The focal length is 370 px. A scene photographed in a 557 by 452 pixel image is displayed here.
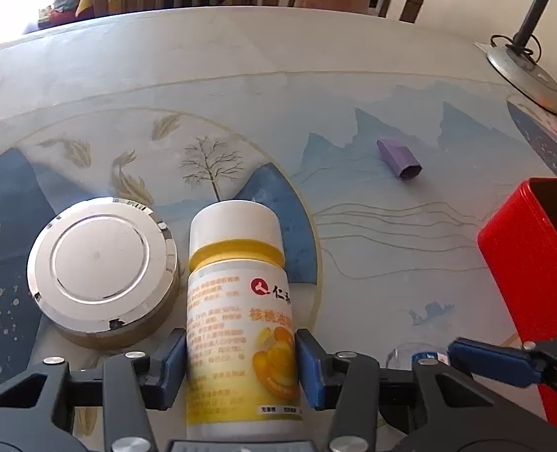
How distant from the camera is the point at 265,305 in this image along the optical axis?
0.133 m

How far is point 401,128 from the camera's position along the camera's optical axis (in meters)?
0.312

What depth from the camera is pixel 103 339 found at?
0.146 meters

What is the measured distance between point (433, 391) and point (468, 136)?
33.2 cm

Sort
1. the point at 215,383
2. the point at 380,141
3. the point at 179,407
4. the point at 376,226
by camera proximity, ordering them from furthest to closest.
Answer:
the point at 380,141, the point at 376,226, the point at 179,407, the point at 215,383

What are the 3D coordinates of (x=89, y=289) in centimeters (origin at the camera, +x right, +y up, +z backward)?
(-8.2, -2.7, -14.6)

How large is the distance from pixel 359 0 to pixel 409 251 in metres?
0.842

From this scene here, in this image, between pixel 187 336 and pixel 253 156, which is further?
pixel 253 156

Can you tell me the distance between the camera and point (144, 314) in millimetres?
147

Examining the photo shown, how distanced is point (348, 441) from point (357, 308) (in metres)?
0.140

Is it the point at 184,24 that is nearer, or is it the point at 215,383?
the point at 215,383

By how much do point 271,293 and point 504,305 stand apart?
18.0cm

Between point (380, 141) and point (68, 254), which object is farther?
point (380, 141)

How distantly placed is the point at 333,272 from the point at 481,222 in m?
0.144

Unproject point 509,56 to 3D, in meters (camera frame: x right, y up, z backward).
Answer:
(0.407, 0.297, -0.505)

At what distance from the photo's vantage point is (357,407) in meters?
0.074

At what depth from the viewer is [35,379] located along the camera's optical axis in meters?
0.073

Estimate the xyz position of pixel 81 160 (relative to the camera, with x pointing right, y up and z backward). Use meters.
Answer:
(-0.129, 0.046, -0.220)

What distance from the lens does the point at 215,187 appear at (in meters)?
0.227

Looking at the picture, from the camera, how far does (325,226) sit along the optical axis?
22.5 cm

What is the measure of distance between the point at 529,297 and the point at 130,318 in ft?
0.764

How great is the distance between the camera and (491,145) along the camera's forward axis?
341 mm

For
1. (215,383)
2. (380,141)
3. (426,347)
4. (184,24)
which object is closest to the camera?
(215,383)
